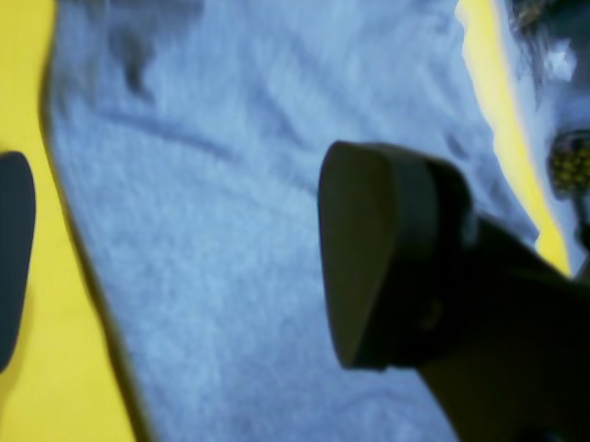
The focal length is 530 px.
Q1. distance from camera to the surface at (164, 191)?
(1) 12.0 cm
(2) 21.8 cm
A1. (2)

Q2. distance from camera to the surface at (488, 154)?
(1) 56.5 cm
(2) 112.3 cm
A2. (1)

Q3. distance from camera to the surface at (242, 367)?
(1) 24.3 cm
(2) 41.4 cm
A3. (1)

